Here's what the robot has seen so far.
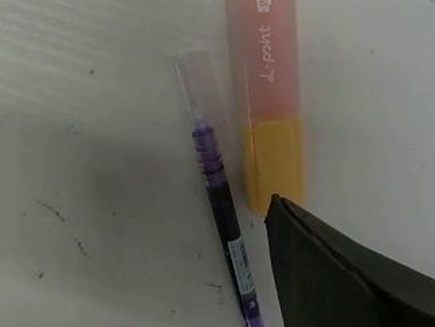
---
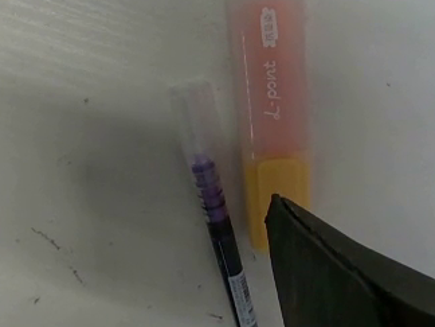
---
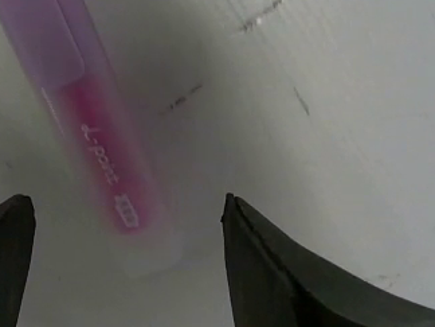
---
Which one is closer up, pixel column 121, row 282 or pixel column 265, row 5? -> Pixel column 265, row 5, it seems.
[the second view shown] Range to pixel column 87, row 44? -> I'd estimate 7.2 inches.
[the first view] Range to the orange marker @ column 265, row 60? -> About 7.8 inches from the camera.
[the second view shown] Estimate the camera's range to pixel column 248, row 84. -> The depth is 7.3 inches.
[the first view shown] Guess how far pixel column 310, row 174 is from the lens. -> I'd say 9.2 inches.
